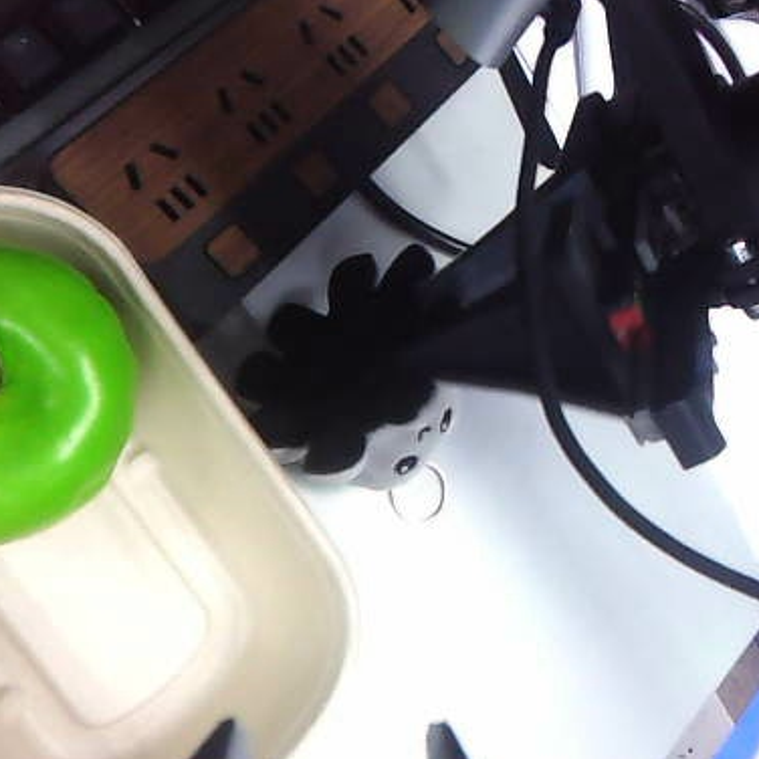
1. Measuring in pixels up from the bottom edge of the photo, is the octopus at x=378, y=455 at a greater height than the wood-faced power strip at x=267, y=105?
No
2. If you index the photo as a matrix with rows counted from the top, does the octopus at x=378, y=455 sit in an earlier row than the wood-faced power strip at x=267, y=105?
No
